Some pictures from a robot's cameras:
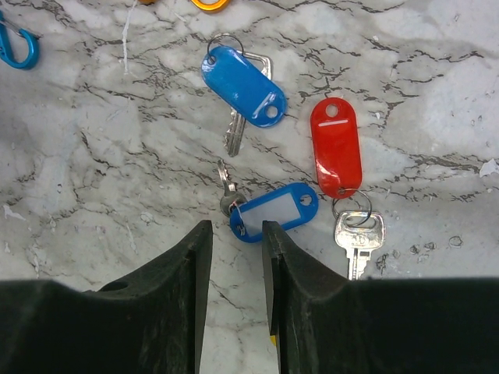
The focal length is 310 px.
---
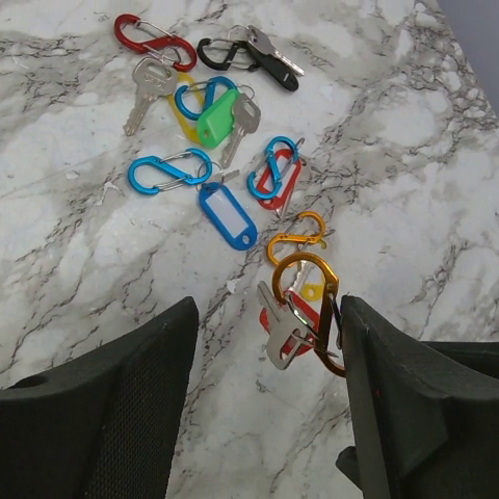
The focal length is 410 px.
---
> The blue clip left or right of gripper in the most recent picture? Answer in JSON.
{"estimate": "left"}
